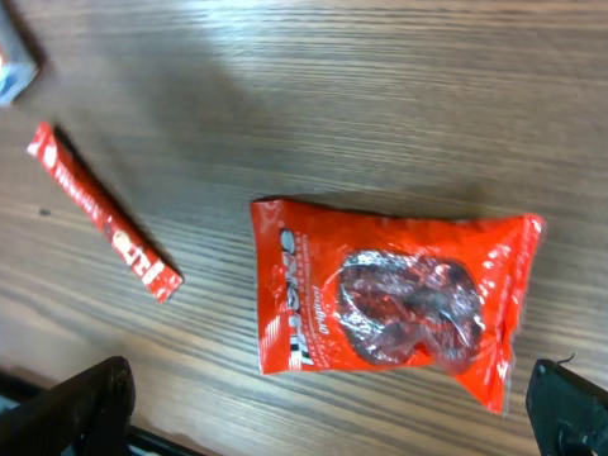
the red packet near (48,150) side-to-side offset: 0.21 m left
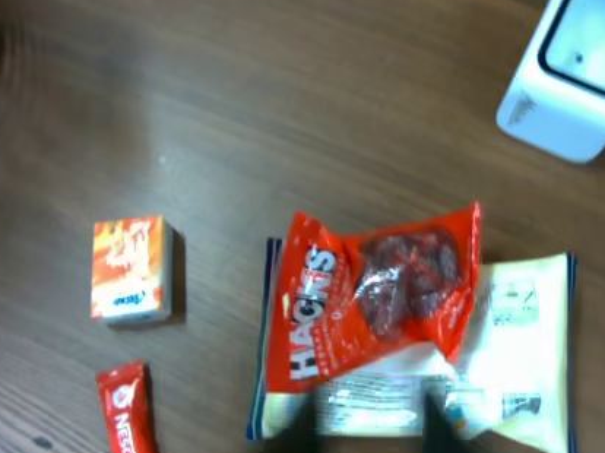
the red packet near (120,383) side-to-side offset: 0.18 m left
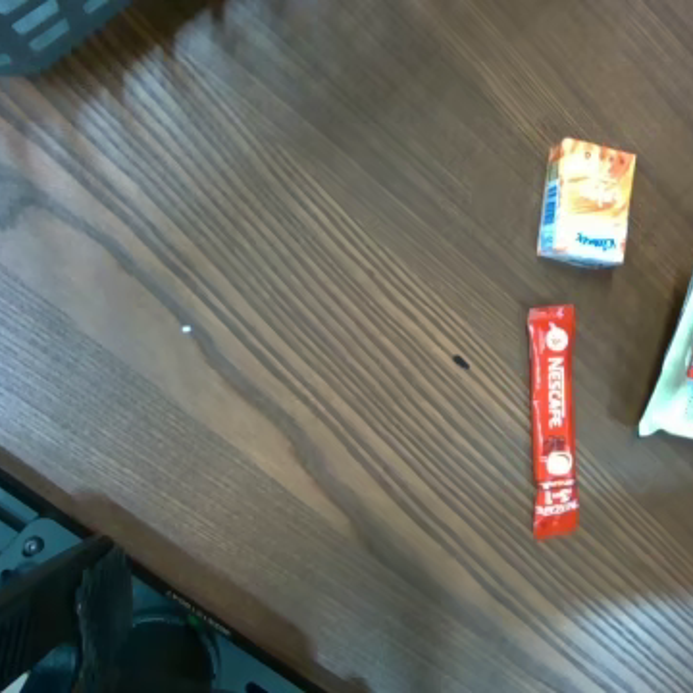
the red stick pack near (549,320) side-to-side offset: 0.07 m right
